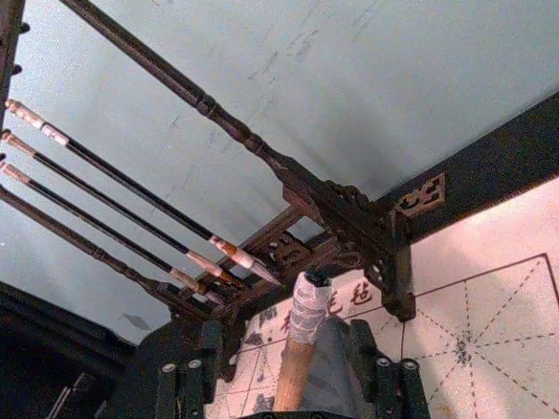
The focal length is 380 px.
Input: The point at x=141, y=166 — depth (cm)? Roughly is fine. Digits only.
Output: 47
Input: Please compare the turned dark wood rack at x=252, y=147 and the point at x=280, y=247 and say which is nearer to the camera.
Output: turned dark wood rack at x=252, y=147
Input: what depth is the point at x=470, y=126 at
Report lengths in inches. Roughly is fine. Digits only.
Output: 13
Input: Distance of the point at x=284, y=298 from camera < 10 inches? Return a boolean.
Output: False
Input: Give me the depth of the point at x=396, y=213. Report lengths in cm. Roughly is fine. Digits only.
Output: 33
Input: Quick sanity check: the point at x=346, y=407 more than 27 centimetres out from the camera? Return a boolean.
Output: False
